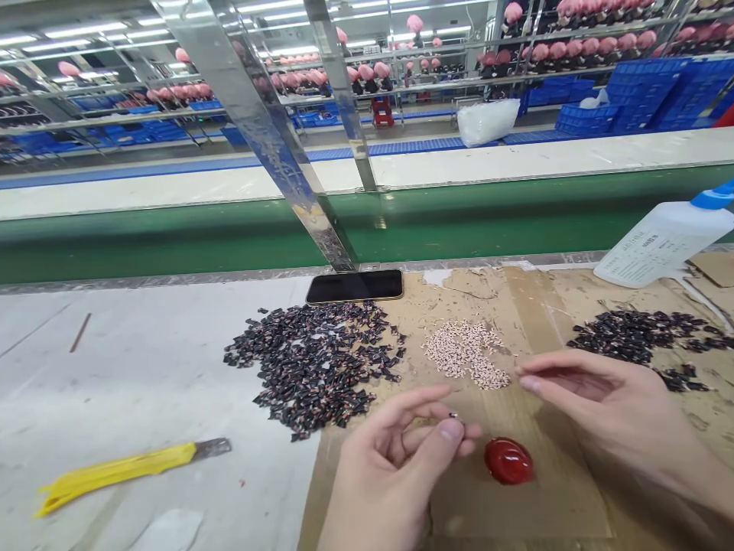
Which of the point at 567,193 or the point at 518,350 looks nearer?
the point at 518,350

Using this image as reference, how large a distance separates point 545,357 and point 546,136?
4.169 meters

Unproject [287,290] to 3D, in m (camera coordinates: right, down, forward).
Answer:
(-0.138, 0.034, 0.456)

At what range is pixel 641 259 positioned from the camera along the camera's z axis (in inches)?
10.04

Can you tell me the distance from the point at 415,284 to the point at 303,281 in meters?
0.208

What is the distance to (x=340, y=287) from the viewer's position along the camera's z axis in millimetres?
461

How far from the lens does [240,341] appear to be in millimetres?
386

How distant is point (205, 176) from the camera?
1.108 meters

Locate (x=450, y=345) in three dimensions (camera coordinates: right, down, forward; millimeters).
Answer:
(110, 122, 299)

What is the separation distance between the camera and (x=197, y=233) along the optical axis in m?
0.765

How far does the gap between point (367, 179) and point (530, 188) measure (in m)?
0.452

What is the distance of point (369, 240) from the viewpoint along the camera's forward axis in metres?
0.527

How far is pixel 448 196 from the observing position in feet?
2.015

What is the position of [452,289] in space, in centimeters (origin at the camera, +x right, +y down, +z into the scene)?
(13.8, 3.0, 36.9)

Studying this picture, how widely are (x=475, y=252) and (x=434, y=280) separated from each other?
5.30 inches

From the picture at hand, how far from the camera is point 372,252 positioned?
1.630 ft

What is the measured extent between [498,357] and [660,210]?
0.996ft

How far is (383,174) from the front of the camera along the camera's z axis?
0.803 metres

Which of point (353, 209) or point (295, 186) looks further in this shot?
point (353, 209)

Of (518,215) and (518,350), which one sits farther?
(518,215)

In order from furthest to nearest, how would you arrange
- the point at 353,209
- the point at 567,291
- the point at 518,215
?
the point at 353,209
the point at 518,215
the point at 567,291

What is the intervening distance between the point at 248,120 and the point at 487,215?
0.474 meters

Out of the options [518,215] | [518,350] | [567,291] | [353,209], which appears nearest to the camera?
[518,350]
